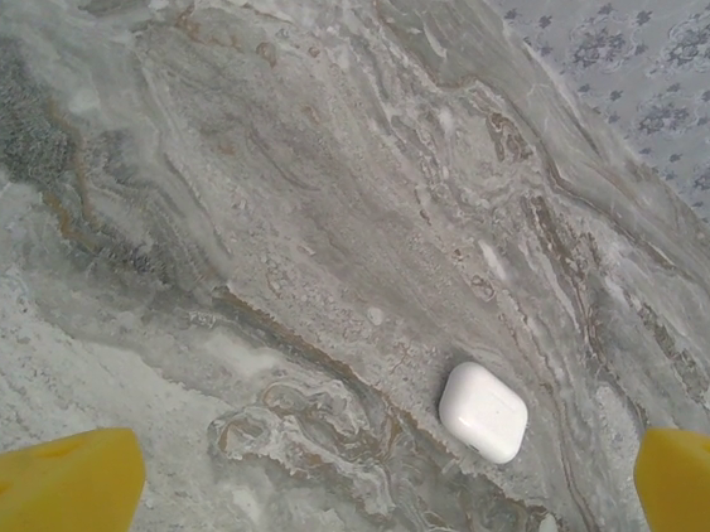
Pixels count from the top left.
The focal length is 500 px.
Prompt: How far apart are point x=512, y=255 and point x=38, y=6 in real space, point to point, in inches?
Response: approximately 12.3 in

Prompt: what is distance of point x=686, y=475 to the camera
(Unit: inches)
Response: approximately 3.0 in

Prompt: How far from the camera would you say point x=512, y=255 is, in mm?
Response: approximately 364 mm

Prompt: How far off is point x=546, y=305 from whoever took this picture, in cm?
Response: approximately 36.8 cm

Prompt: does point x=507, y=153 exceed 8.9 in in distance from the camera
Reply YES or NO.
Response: YES

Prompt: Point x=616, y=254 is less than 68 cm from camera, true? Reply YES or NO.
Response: YES

